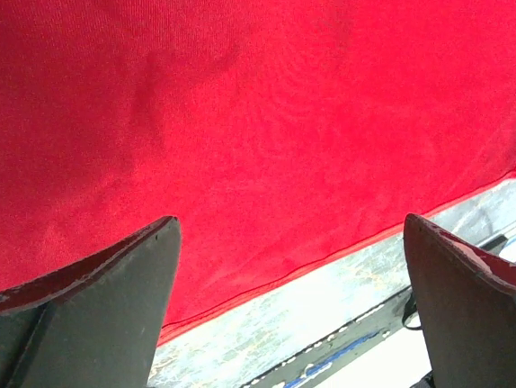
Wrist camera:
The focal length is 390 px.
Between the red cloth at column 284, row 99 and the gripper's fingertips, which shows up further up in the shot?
The red cloth at column 284, row 99.
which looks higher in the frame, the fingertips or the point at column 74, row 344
The fingertips.
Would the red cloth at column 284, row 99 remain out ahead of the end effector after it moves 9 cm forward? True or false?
False.
